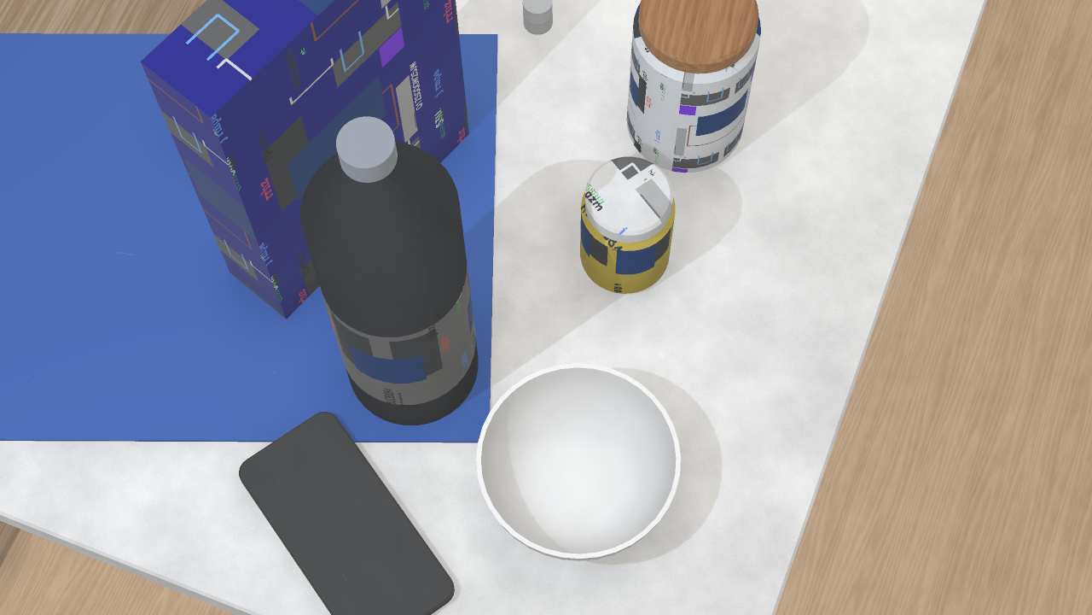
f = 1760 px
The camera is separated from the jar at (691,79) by 112.1 cm.
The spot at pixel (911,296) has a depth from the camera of 221.1 cm.
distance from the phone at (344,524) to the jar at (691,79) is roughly 36.1 cm
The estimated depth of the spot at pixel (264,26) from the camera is 96.1 cm.
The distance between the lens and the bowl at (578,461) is 115.3 cm.
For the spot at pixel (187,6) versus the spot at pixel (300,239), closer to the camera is the spot at pixel (300,239).
